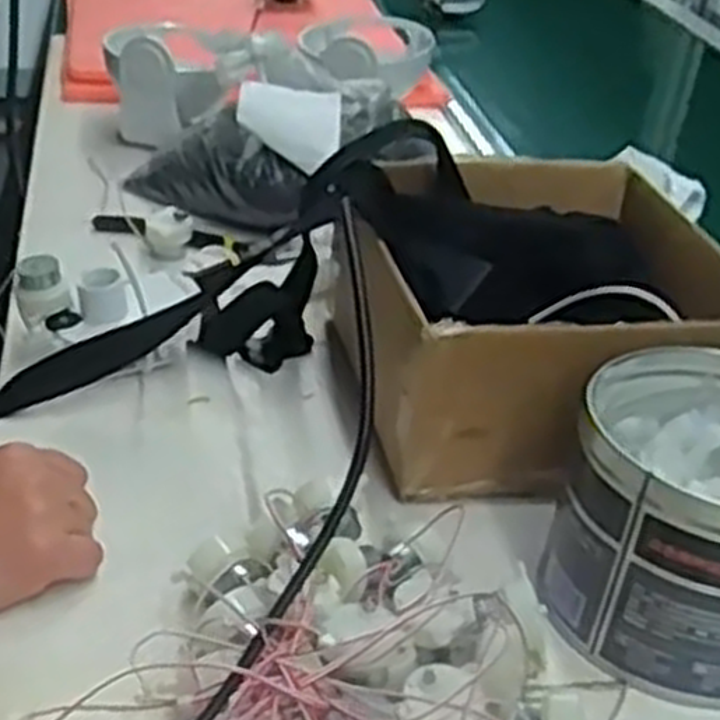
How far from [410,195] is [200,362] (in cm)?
16.0

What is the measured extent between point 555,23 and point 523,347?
2.25 metres

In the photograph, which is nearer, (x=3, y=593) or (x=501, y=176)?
(x=3, y=593)

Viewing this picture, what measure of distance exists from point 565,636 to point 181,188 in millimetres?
476

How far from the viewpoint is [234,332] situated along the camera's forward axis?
662mm

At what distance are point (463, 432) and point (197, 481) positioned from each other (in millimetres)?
137

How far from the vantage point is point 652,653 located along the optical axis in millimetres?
469

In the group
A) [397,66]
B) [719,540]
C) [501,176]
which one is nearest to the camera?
[719,540]

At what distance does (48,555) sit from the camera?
1.538 ft

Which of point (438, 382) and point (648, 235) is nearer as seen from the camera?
point (438, 382)

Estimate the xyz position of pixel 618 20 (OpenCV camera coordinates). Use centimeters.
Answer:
(54.8, -72.2, 250.3)

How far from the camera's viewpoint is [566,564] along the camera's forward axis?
50.4cm

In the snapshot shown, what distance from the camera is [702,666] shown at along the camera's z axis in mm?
463

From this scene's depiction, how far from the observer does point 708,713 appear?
0.47m

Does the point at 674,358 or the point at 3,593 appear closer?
the point at 3,593

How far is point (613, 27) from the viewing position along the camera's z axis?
8.245 ft

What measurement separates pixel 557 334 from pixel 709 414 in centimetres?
8.6

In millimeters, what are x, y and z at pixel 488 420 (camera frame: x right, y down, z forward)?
(63, 30, 552)

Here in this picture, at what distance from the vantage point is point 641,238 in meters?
0.67

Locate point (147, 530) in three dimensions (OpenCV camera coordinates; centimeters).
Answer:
(-10.2, 8.2, 52.4)

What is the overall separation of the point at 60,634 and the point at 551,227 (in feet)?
1.22

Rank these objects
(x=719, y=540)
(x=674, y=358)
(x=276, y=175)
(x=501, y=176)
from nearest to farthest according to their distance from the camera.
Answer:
(x=719, y=540) → (x=674, y=358) → (x=501, y=176) → (x=276, y=175)

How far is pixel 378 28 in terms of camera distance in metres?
1.07
